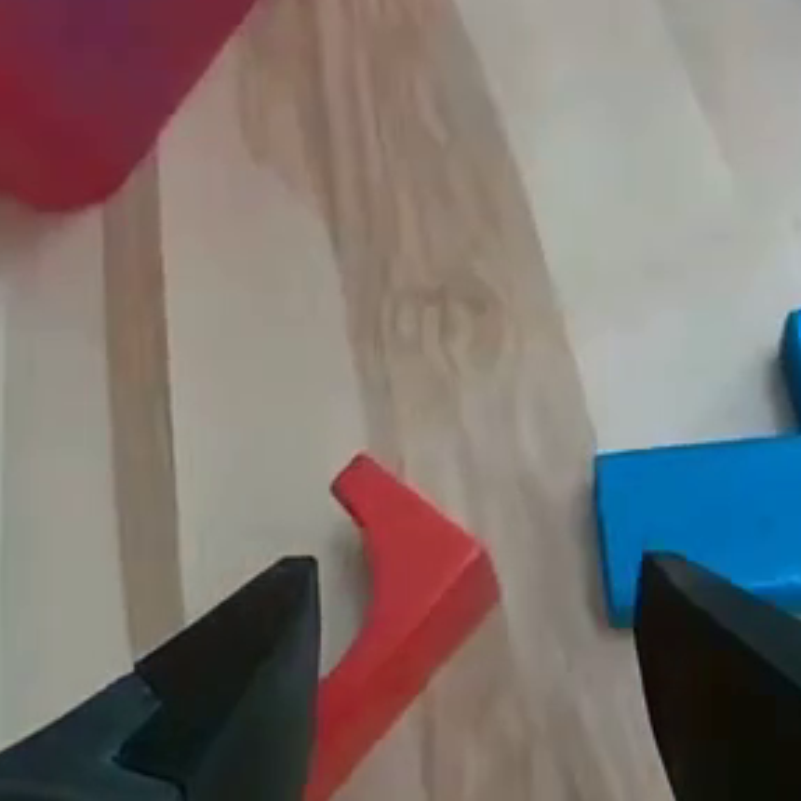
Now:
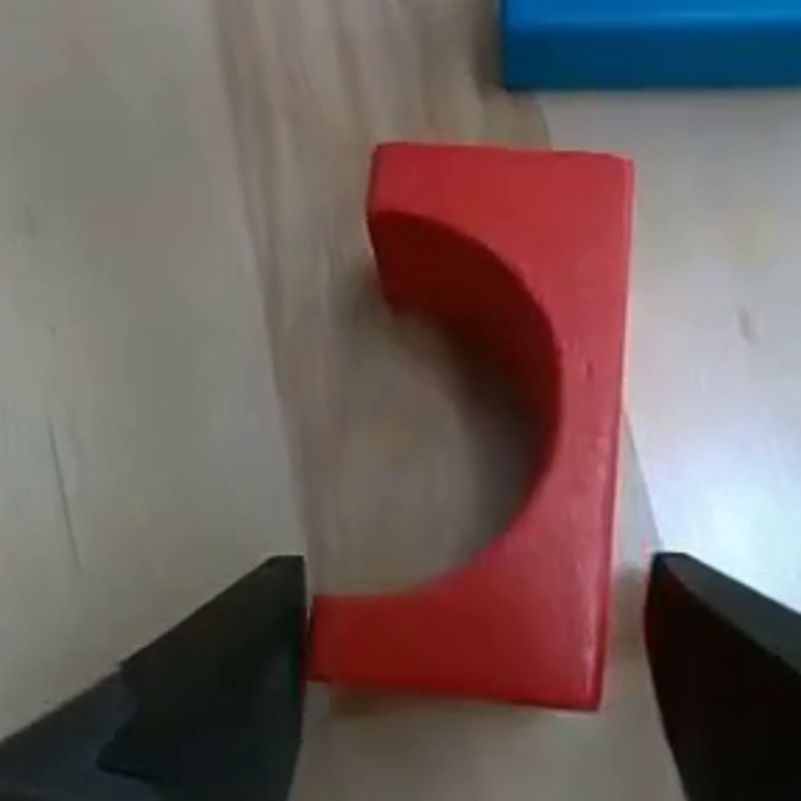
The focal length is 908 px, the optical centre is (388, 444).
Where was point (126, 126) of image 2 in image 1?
hidden
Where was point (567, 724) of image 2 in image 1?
out of view
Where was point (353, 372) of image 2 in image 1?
out of view
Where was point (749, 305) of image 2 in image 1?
out of view
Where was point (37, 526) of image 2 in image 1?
out of view
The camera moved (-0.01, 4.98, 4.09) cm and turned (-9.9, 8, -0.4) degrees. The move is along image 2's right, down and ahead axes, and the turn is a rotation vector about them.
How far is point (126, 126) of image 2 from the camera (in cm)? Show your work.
In image 1: hidden, so can't triangulate
Depth: about 14.0 cm
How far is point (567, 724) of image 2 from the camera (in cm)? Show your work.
In image 1: out of view, so can't triangulate
Depth: about 11.4 cm
